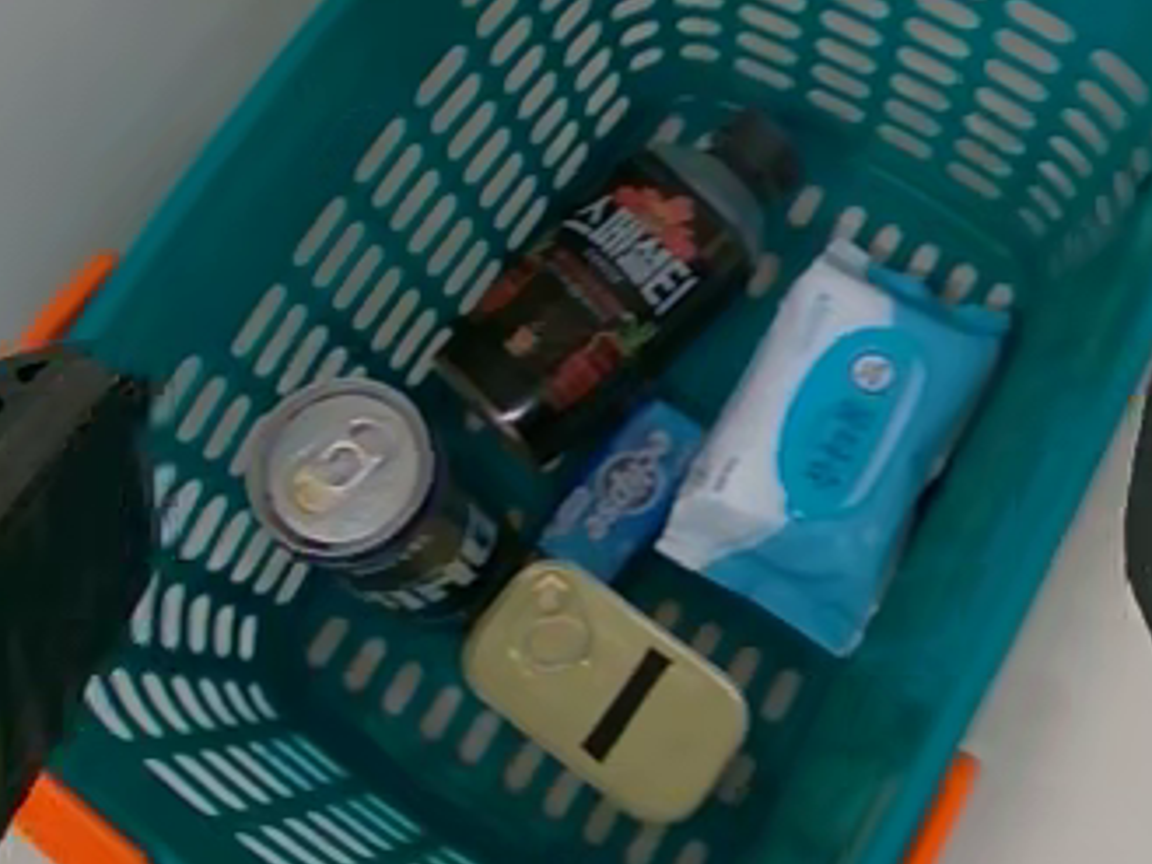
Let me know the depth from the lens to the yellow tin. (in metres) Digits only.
0.477

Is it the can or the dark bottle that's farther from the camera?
dark bottle

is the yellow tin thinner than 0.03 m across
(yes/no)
No

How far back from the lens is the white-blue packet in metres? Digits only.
0.507

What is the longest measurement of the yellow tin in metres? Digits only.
0.100

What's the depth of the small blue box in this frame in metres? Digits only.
0.529

